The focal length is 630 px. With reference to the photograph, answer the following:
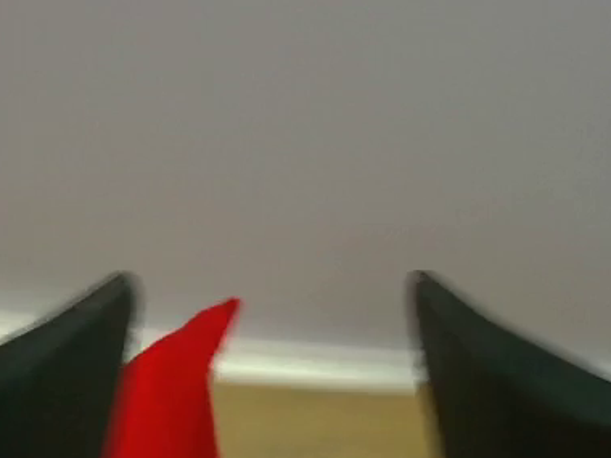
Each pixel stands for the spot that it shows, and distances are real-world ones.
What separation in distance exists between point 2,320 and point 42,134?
19.8 centimetres

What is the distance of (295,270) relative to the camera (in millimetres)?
388

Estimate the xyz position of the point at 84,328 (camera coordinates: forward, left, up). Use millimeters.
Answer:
(110, 38, -17)

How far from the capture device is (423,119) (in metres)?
0.287

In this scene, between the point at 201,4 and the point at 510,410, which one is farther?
the point at 201,4

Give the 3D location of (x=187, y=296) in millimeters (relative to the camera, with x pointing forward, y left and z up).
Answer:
(411, 77, -44)

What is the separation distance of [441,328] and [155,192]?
238 millimetres

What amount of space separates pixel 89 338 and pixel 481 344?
0.219ft

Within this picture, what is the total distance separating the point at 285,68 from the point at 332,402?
11.69 inches

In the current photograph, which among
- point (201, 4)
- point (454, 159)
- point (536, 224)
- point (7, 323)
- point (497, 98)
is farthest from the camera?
point (7, 323)

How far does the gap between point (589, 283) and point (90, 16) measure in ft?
1.089

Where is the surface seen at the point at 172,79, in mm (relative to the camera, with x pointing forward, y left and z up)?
(267, 57, 64)

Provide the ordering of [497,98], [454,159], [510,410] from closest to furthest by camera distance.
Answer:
1. [510,410]
2. [497,98]
3. [454,159]

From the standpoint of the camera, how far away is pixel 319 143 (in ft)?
0.982

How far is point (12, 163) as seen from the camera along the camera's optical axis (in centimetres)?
30.7

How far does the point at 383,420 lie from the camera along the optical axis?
48.2 cm

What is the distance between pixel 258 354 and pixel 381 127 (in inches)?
9.63

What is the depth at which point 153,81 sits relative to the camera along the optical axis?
0.878ft

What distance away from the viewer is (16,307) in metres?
0.420

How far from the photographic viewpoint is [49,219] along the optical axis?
0.343 m

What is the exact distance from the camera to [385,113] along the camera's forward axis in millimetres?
284

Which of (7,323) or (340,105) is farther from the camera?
(7,323)

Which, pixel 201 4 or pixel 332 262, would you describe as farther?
pixel 332 262
